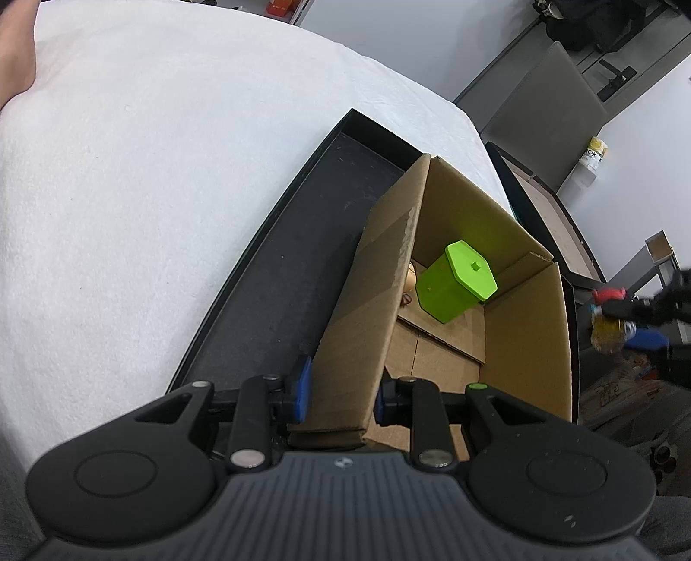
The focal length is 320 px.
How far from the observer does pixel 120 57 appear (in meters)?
0.235

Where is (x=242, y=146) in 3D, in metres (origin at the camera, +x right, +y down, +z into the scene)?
(-0.091, -0.128, 0.259)

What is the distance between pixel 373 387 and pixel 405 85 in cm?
60.4

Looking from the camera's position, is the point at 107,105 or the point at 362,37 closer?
the point at 107,105

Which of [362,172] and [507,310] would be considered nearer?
[507,310]

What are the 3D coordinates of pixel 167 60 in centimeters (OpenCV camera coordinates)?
(-20.9, -27.3, 26.6)

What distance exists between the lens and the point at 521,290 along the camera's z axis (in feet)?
0.847

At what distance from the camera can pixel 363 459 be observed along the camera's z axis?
0.202ft

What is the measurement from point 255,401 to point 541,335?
22.0 centimetres

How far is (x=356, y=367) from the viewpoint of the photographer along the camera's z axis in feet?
0.416

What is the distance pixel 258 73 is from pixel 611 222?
966mm

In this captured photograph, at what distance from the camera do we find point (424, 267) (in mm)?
267

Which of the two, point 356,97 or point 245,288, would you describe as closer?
point 245,288

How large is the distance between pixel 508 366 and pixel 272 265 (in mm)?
197

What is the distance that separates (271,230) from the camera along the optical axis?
0.759ft

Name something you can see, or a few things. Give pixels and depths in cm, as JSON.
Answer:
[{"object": "black tray", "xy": [277, 276], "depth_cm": 21.8}, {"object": "bright lime-green hexagonal pot", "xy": [458, 283], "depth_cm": 22.6}, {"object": "white cover", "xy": [151, 194], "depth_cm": 19.7}, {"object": "plain brown box", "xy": [372, 276], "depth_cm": 16.4}]

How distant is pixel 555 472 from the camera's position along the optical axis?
4.8 cm

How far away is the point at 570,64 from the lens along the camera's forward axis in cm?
53.1
